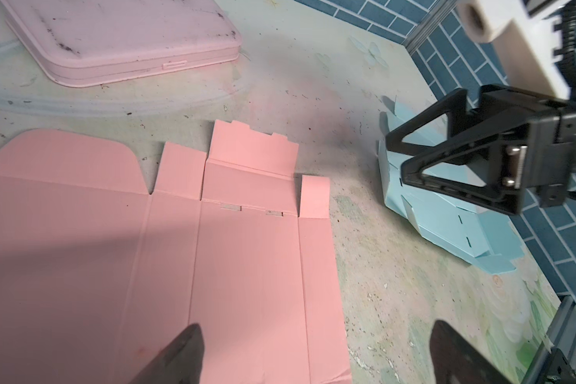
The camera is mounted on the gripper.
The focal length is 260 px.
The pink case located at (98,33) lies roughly 11.6 inches from the fingertips.
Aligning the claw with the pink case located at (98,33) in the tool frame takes 7.5 inches to the left and 3.8 inches up.
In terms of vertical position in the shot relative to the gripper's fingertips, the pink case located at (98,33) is further up.
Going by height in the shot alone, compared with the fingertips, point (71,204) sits higher.
